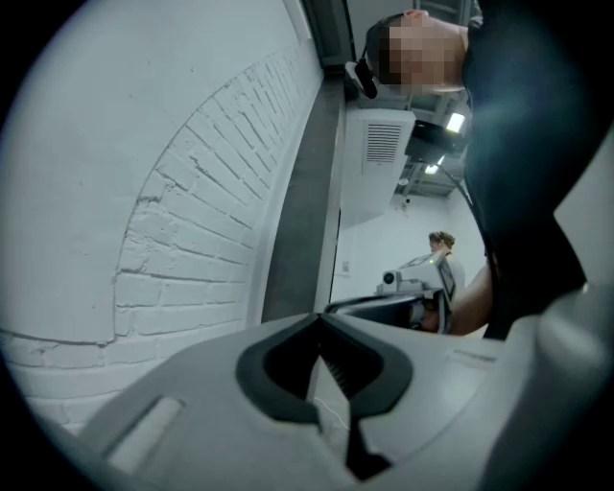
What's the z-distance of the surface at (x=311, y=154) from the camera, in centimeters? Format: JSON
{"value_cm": 66.3}
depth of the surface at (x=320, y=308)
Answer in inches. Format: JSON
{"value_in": 22.9}
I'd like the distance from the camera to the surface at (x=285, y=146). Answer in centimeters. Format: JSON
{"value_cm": 61.1}
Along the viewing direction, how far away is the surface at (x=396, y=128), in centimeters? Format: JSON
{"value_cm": 119.2}
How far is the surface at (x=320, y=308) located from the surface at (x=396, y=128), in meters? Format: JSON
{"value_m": 1.906}
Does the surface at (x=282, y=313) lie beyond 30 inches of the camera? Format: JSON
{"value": false}
